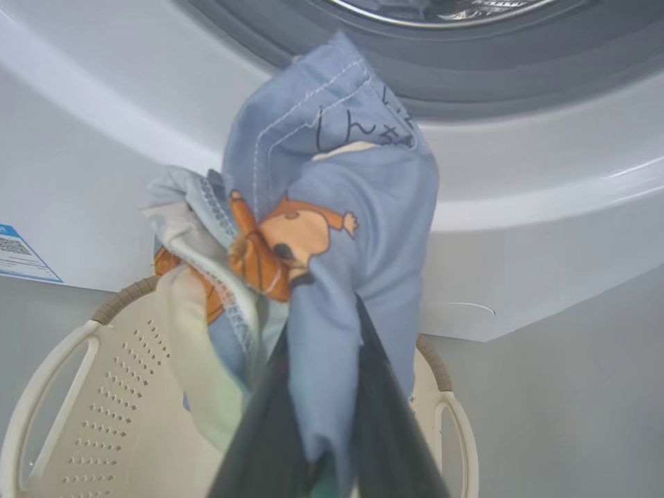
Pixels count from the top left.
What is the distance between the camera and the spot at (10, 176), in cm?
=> Somewhere near 20.5 cm.
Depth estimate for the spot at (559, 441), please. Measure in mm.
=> Roughly 444 mm from the viewpoint.
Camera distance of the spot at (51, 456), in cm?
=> That's 21.8 cm.
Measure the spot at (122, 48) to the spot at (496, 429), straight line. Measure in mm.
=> Looks like 526 mm.
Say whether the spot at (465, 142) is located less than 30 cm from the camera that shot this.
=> Yes
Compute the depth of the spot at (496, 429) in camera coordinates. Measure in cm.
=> The depth is 42.8 cm.
